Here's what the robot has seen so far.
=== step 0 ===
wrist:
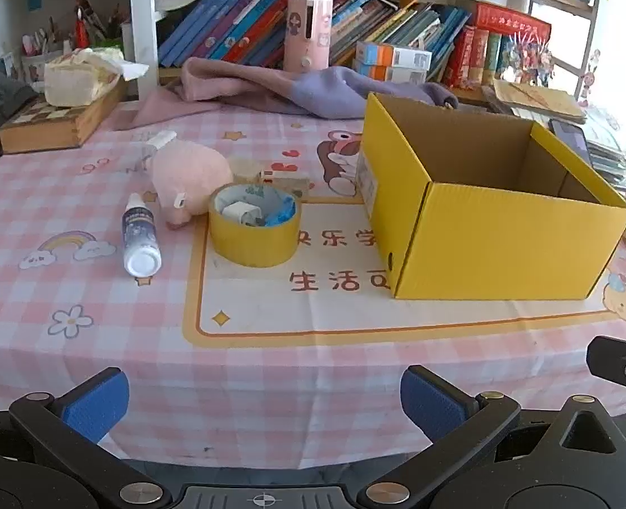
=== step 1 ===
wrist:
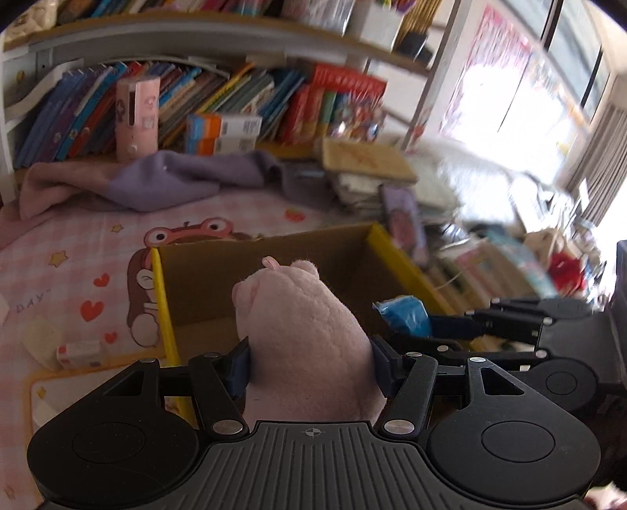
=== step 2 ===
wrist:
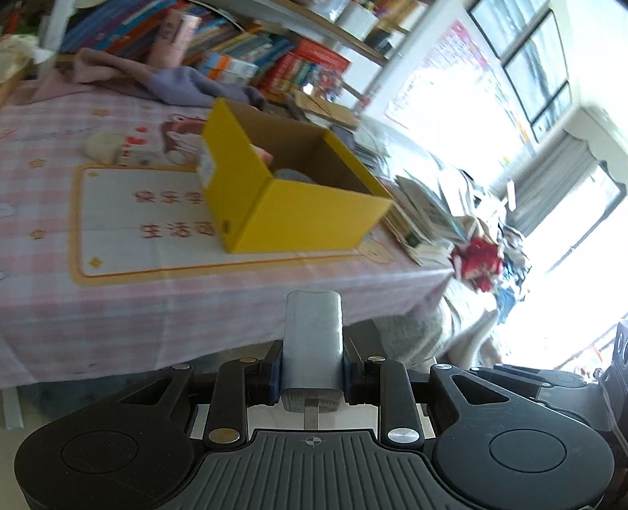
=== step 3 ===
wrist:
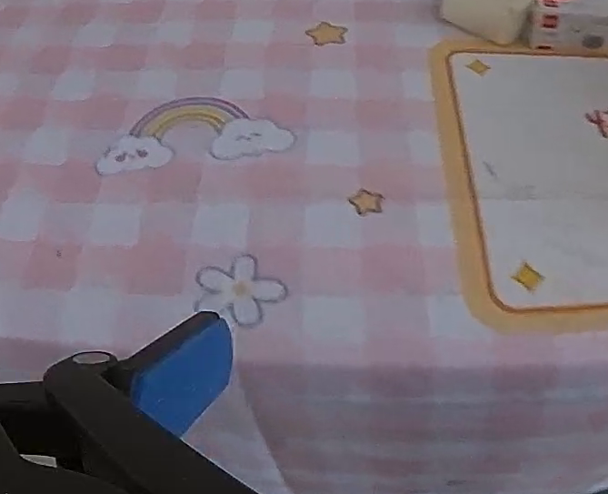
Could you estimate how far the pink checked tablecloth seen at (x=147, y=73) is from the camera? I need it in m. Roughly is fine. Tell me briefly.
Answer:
I'd estimate 0.39 m.
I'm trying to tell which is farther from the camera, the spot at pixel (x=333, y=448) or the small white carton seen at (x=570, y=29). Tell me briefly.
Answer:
The small white carton seen at (x=570, y=29), by depth.
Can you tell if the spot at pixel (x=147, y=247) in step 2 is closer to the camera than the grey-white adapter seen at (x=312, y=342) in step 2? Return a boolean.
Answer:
False
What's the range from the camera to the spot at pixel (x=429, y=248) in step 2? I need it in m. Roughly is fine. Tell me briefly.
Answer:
0.69 m, roughly.
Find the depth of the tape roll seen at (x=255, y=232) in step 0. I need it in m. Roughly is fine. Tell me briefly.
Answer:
Looks like 0.36 m.
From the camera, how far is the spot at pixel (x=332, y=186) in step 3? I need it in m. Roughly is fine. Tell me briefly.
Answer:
Somewhere near 0.33 m.
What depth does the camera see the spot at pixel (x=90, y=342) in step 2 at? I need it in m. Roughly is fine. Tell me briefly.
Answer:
Roughly 0.26 m.
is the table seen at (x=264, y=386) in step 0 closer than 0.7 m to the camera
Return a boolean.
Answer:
True
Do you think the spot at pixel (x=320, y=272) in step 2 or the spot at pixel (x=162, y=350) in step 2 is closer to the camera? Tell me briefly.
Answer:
the spot at pixel (x=162, y=350) in step 2
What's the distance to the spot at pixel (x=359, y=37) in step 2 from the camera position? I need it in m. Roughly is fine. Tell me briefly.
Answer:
0.73 m from the camera.
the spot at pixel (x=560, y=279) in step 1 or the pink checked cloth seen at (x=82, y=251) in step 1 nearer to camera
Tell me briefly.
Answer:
That's the pink checked cloth seen at (x=82, y=251) in step 1.
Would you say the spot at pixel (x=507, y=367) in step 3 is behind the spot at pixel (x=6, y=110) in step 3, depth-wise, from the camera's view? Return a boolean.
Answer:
False
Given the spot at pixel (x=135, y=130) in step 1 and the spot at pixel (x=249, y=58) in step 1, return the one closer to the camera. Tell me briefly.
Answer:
The spot at pixel (x=135, y=130) in step 1 is nearer.
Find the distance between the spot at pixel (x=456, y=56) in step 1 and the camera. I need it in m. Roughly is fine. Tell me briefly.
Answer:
That's 0.81 m.
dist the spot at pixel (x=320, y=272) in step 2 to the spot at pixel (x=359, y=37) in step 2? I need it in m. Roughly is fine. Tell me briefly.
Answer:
Roughly 0.74 m in a straight line.
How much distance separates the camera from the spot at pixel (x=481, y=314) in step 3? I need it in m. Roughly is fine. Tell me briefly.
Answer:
Looks like 0.28 m.
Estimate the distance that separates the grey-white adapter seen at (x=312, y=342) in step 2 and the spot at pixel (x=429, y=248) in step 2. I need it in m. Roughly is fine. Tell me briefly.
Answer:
I get 0.63 m.
